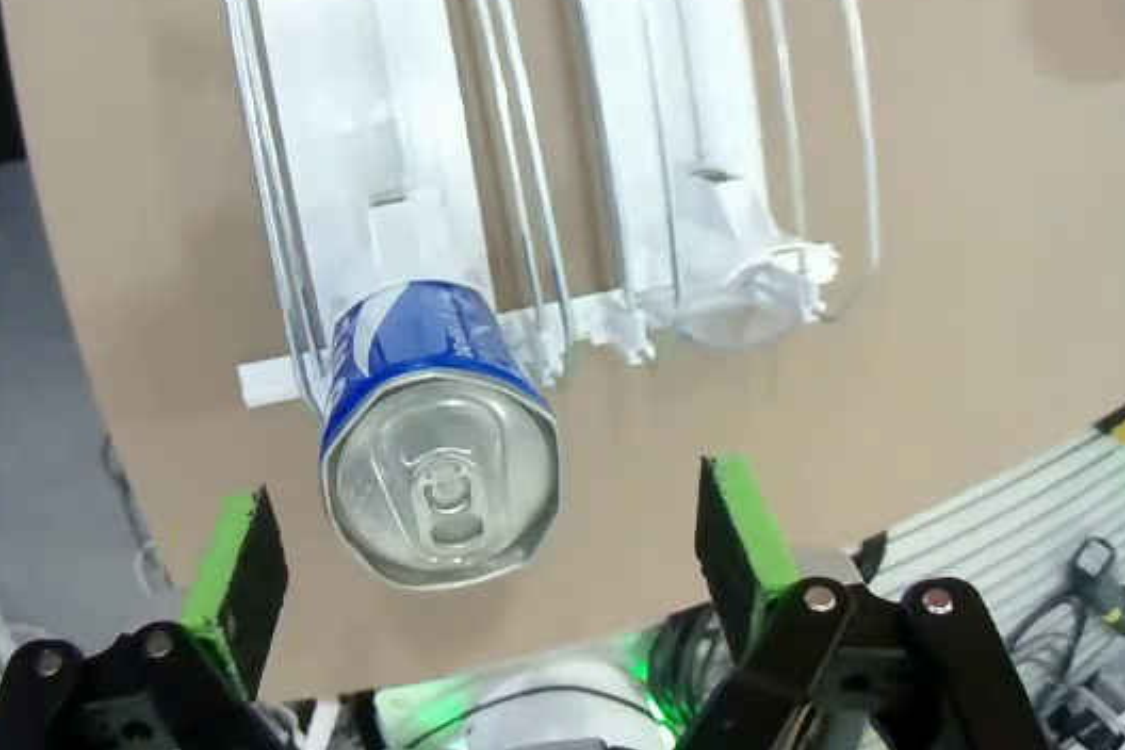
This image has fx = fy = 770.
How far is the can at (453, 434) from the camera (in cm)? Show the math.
Actual size ≈ 4.8 cm
Edge pixels: (322, 434), (555, 434)
Size in the image = 555 - 322 = 233 px
Distance = focal length · actual size / size in the image = 770 · 4.8 / 233 = 15.9 cm
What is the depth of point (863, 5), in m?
0.290
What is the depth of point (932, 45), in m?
0.299
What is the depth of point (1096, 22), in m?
0.310
